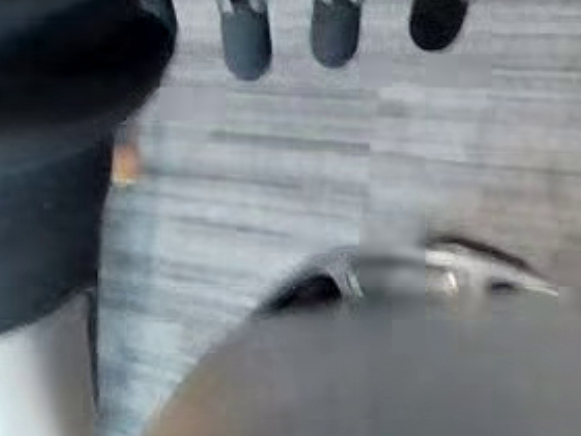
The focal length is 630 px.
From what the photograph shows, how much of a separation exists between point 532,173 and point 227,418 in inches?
18.64

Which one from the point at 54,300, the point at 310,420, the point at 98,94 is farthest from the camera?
the point at 310,420

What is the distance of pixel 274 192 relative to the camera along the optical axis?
666 mm

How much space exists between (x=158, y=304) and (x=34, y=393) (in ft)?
2.049

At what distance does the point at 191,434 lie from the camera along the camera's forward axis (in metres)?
0.142

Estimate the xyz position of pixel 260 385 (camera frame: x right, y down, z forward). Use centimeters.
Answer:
(-0.6, 3.7, 14.9)

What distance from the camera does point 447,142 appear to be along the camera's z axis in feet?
1.910

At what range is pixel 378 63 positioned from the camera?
612 millimetres

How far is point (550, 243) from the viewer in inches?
21.34

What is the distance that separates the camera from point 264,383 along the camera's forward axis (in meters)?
0.149

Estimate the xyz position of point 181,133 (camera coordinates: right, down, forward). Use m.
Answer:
(-0.121, -0.095, 0.716)

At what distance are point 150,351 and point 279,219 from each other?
215 mm

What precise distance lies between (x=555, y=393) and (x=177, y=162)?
1.942 ft

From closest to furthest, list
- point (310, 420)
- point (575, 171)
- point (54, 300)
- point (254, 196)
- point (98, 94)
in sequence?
1. point (98, 94)
2. point (54, 300)
3. point (310, 420)
4. point (575, 171)
5. point (254, 196)

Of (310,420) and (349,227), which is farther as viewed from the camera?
(349,227)

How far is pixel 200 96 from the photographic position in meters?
0.706

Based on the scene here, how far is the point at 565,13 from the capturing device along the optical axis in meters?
0.532

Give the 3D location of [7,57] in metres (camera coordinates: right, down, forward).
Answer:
(-0.028, -0.016, 0.063)

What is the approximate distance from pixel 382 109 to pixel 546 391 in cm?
46.9

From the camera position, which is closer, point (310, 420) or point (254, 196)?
point (310, 420)

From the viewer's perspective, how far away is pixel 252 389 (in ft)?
0.486

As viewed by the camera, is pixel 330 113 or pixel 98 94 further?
pixel 330 113

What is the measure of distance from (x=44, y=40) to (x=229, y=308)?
0.638 meters
